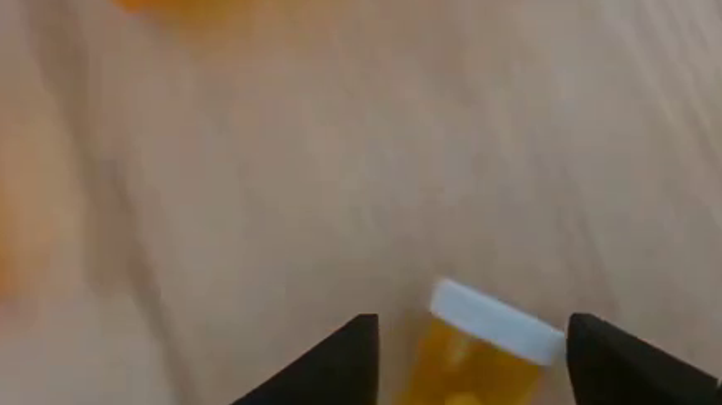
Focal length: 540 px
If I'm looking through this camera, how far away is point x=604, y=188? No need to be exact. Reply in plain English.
Point x=604, y=188 lies at roughly 5 inches from the camera.
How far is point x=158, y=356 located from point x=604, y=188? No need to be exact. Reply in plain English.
Measured in 3D, the distance from point x=158, y=356 to point x=604, y=188 is 4 inches.
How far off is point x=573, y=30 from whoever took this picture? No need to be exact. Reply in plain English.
Measured from the camera, point x=573, y=30 is 5 inches away.
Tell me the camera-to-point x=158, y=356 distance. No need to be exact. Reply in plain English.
From where the picture was taken, point x=158, y=356 is about 5 inches away.
